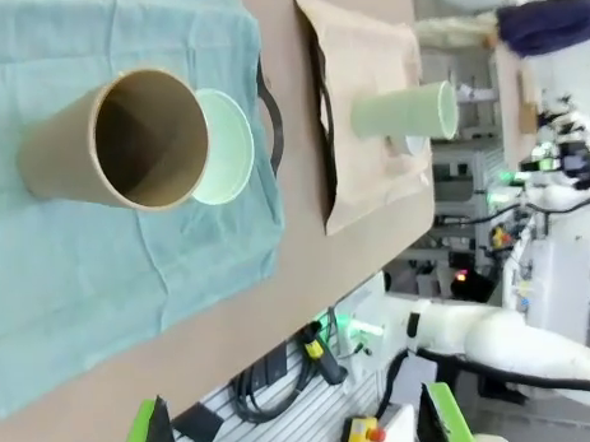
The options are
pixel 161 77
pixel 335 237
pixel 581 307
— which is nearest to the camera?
pixel 161 77

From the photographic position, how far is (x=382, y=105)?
2.261 ft

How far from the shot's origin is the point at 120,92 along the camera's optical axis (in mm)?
278

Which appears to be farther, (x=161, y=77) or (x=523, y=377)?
(x=523, y=377)

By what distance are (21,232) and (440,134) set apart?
0.572 metres

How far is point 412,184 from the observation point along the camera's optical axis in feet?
3.218

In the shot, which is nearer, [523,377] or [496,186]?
[523,377]

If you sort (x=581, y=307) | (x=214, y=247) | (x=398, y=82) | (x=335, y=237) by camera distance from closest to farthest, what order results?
(x=214, y=247), (x=335, y=237), (x=398, y=82), (x=581, y=307)

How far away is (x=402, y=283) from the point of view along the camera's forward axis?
10.493ft

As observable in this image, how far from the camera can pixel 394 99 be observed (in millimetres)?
675

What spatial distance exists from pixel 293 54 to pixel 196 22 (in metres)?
0.199

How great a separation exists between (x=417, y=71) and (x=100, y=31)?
80.3 centimetres

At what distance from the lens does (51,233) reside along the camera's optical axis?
14.20 inches

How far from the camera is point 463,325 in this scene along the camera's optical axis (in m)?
0.922

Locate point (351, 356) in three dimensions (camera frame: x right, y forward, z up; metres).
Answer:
(0.131, 1.028, -0.309)

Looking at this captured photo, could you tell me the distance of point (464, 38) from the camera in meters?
2.447

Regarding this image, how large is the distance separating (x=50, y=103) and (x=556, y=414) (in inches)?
152.20

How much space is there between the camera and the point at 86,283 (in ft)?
1.251

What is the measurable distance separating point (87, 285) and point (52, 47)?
21.6cm

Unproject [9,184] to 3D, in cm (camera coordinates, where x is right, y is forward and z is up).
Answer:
(-23.2, 32.7, 3.3)

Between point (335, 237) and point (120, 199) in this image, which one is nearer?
point (120, 199)

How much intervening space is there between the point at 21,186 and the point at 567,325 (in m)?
2.776

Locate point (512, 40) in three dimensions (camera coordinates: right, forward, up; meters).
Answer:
(1.162, 2.150, 0.969)
